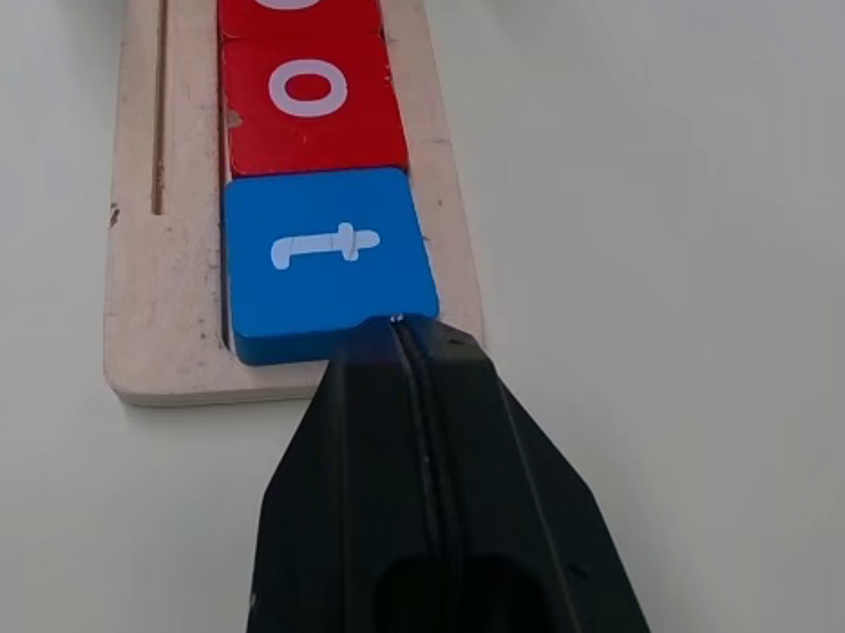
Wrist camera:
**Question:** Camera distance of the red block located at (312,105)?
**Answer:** Around 12.8 centimetres.

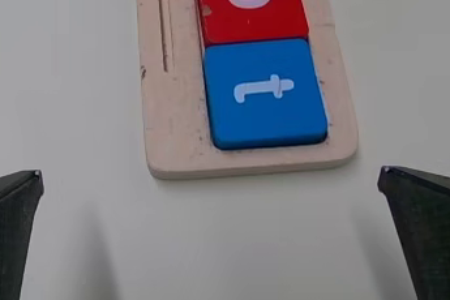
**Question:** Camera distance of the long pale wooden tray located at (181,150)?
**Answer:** Around 14.6 centimetres.

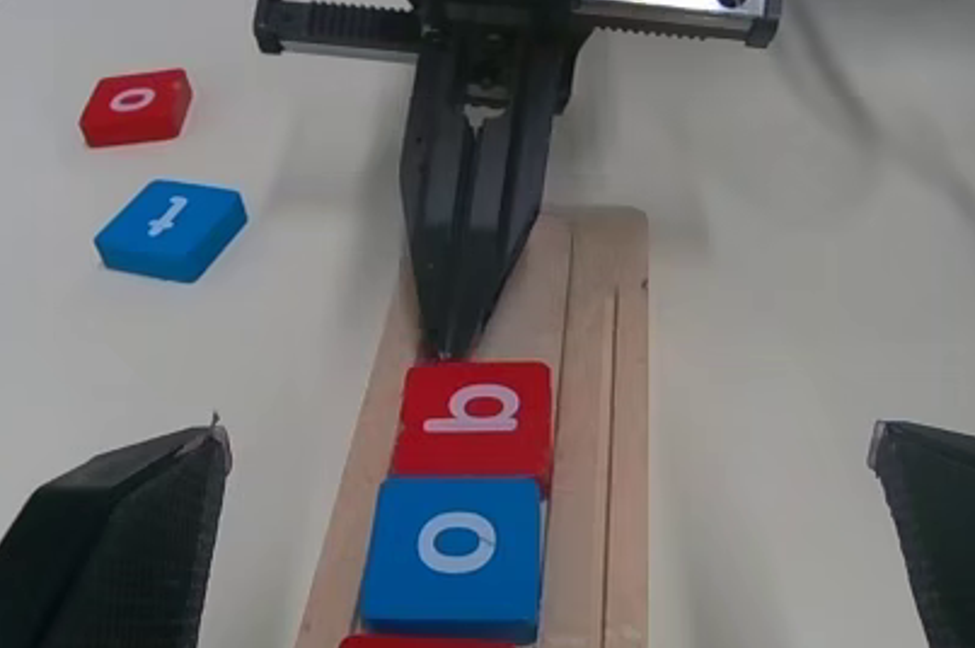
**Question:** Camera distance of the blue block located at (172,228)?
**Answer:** Around 24.5 centimetres.

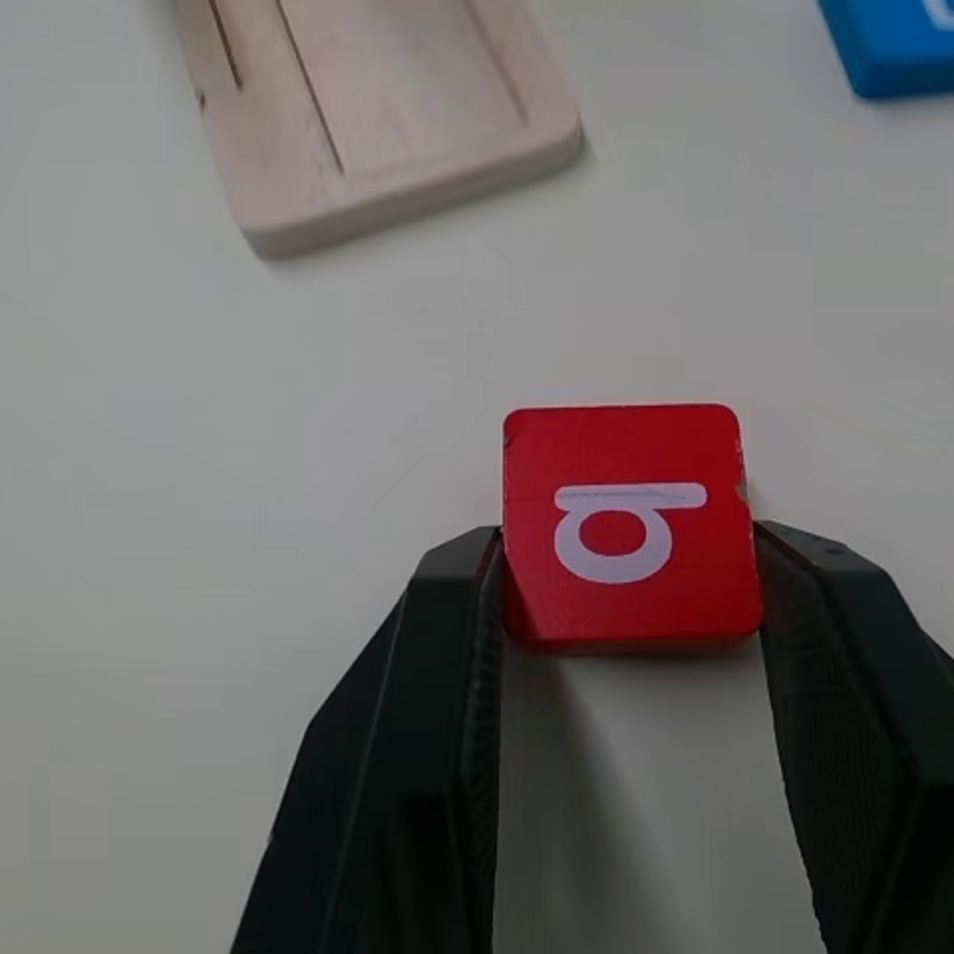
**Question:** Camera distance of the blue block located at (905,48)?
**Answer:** Around 14.3 centimetres.

